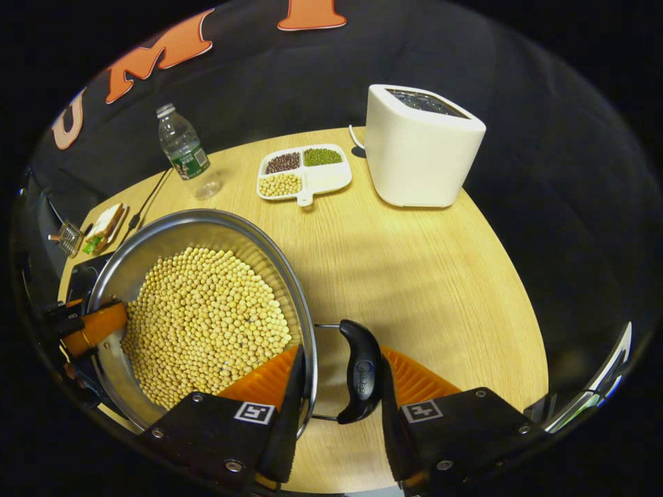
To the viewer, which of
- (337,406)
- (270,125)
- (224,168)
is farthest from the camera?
(270,125)

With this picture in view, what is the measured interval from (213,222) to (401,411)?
0.207 meters

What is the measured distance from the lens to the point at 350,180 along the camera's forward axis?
0.301 metres

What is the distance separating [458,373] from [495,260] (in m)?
0.163

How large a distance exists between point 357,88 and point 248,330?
0.582 m

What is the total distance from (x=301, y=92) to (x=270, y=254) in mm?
485

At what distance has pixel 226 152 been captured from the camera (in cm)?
42.8

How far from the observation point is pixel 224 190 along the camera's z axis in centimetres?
33.3

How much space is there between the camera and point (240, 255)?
0.204 m

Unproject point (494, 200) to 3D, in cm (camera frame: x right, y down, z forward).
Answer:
(56.4, -19.5, 59.6)

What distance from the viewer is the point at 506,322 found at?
17.5cm

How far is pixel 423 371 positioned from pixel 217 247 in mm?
218

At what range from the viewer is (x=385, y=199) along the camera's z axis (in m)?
0.272

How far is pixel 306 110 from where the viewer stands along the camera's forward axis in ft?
1.441

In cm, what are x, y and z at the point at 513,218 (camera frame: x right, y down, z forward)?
(60.3, -11.9, 53.9)

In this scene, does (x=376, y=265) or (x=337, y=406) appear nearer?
(x=337, y=406)

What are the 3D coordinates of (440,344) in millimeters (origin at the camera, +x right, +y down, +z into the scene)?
(106, 105, 175)

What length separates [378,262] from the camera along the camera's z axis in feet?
0.766

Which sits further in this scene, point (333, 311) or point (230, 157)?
point (230, 157)

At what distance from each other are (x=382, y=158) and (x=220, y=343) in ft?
0.905

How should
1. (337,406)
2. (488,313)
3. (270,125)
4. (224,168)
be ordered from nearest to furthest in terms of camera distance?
(337,406), (488,313), (224,168), (270,125)

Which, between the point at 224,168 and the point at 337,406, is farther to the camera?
the point at 224,168

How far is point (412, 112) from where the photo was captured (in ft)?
0.521
